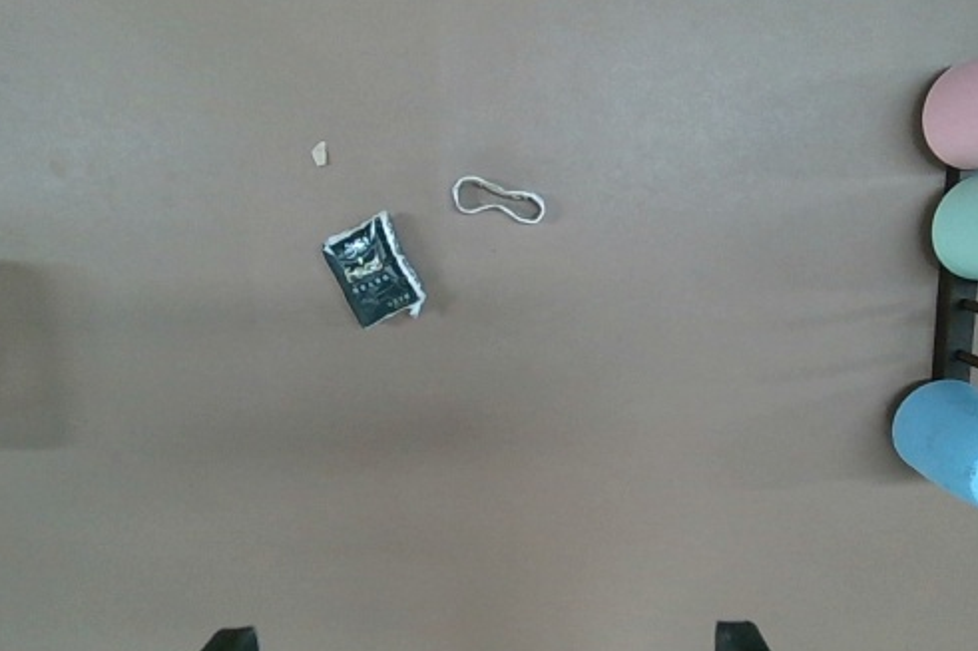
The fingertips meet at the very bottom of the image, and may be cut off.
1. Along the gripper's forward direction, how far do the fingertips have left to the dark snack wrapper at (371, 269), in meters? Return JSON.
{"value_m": 0.424}
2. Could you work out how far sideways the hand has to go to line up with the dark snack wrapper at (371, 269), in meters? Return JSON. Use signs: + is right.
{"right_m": -0.111}
